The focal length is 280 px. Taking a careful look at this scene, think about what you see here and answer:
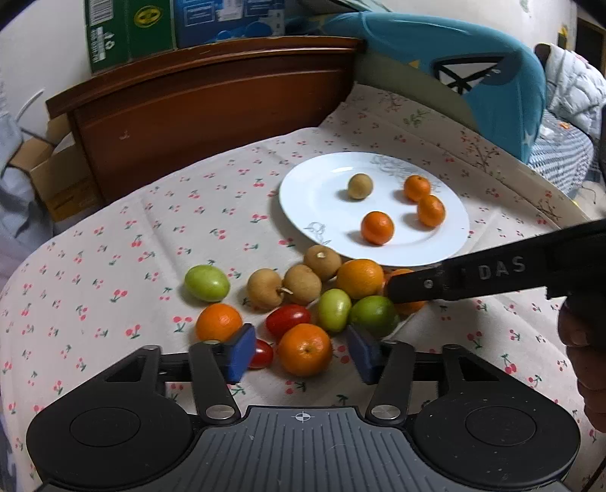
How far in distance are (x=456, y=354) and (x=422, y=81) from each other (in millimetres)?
397

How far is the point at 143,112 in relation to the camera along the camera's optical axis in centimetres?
29.8

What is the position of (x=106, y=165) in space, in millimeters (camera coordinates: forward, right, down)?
(313, -279, -135)

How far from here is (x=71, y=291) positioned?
0.207m

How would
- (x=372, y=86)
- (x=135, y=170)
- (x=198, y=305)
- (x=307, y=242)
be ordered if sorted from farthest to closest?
1. (x=372, y=86)
2. (x=135, y=170)
3. (x=307, y=242)
4. (x=198, y=305)

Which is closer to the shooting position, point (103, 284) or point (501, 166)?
point (103, 284)

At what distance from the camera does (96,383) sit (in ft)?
0.200

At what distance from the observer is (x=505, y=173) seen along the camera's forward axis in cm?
28.4

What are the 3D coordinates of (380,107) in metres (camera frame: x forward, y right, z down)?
(0.390, 0.122, -0.244)

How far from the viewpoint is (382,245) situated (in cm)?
24.4

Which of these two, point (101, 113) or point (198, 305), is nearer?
point (198, 305)

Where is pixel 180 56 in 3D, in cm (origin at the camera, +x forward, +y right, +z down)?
(26.2, -15.5, -25.8)

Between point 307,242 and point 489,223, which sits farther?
point 489,223

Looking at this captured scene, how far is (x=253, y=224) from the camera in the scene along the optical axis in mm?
272

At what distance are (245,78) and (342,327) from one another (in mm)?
365

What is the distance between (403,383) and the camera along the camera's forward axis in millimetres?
72

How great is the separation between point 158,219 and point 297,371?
0.223 m

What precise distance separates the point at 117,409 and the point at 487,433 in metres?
0.089

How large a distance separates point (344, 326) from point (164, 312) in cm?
13.7

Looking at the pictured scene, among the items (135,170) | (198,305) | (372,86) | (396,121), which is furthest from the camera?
(372,86)

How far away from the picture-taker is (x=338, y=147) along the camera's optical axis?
1.326ft

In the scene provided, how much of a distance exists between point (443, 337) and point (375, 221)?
4.34 inches

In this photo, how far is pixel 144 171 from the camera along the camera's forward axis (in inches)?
13.97
